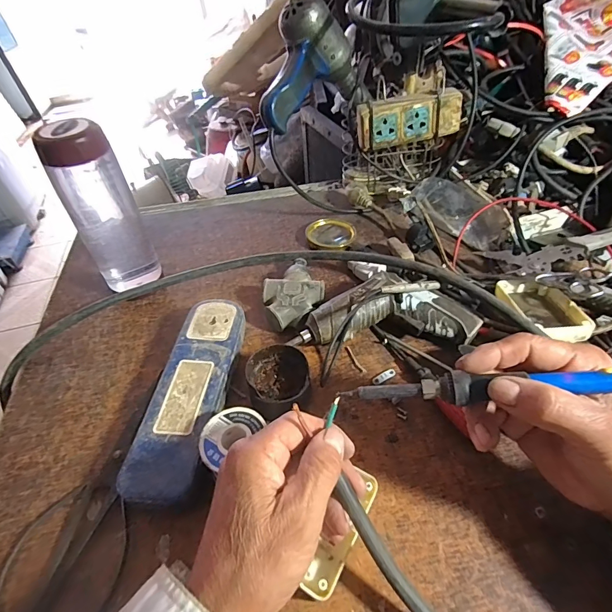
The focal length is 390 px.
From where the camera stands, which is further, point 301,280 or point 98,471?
point 301,280

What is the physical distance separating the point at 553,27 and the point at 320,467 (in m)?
0.684

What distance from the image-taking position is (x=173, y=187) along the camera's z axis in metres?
1.476

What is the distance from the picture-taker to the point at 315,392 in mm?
374

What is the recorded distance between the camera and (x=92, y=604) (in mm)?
266

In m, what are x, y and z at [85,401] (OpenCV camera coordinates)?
(-0.214, 0.092, 0.376)

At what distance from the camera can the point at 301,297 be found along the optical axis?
0.422 metres

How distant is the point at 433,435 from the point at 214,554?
0.210 m

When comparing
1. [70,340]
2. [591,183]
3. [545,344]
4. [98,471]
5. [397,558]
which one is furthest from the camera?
[591,183]

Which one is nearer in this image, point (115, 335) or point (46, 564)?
point (46, 564)

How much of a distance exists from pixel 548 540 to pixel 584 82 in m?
0.535

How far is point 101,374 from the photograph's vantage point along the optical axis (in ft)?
1.303

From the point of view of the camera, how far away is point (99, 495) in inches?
12.26

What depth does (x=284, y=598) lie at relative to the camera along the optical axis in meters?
0.195

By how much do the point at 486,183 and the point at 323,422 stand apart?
0.441 metres

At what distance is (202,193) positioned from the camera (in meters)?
1.871

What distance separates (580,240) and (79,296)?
58.7 centimetres

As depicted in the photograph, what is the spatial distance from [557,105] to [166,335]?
566 millimetres

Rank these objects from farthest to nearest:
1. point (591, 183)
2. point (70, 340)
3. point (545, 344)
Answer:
point (591, 183)
point (70, 340)
point (545, 344)

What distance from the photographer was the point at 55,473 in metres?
0.328

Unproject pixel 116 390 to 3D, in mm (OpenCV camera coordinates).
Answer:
(-187, 84, 383)

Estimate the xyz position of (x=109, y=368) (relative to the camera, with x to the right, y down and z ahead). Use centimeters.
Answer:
(-20.3, 6.5, 40.2)

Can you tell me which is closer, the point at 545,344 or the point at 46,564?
the point at 545,344
